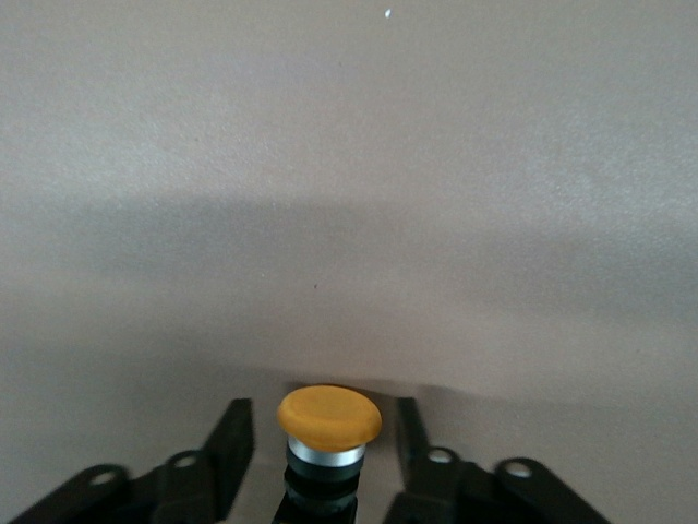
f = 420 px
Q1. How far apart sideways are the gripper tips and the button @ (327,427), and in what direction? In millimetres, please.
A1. right: 3 mm

